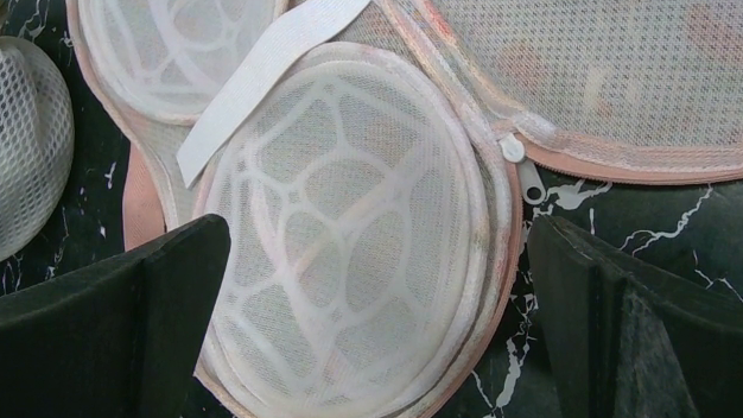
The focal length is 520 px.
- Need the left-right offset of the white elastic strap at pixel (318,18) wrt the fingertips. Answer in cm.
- About 3 cm left.
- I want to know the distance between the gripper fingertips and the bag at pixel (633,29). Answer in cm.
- It's 11 cm.
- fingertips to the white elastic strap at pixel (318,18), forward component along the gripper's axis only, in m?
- 0.11 m forward.
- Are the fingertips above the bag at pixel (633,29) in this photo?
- No.
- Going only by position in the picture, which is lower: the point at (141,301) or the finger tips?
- In the picture, the point at (141,301) appears lower than the finger tips.
